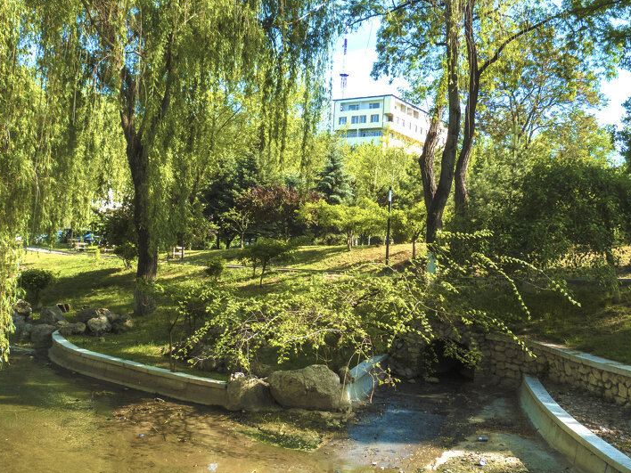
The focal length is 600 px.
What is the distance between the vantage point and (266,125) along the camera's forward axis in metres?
9.10

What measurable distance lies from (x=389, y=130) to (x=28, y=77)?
48.7 metres

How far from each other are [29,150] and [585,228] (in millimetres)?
9598

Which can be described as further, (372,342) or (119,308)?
(119,308)

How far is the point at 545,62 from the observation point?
19.3 m

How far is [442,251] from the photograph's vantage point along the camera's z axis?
39.0 feet

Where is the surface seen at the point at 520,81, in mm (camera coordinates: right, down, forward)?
(8795, -6647, 25260)

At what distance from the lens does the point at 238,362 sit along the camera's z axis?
10.4 meters

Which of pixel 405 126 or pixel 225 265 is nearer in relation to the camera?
pixel 225 265

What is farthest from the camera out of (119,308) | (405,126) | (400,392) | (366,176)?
(405,126)

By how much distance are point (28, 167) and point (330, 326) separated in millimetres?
6752

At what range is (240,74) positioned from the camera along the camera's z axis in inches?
353

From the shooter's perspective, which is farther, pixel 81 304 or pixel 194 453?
pixel 81 304

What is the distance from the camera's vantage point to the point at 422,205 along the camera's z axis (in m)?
22.9

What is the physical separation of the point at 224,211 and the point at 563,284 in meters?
24.1

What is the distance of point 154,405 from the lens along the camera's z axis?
33.3 ft

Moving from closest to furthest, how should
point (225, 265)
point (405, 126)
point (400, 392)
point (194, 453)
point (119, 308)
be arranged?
point (194, 453)
point (400, 392)
point (119, 308)
point (225, 265)
point (405, 126)

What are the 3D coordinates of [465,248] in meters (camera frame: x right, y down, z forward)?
(2.99, 0.22, 11.85)

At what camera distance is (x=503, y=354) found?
12.3 metres

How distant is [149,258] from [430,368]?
341 inches

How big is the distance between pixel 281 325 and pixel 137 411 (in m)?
2.67

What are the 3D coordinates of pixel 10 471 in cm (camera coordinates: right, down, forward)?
(-344, 264, 685)

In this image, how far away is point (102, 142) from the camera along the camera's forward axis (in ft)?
43.0
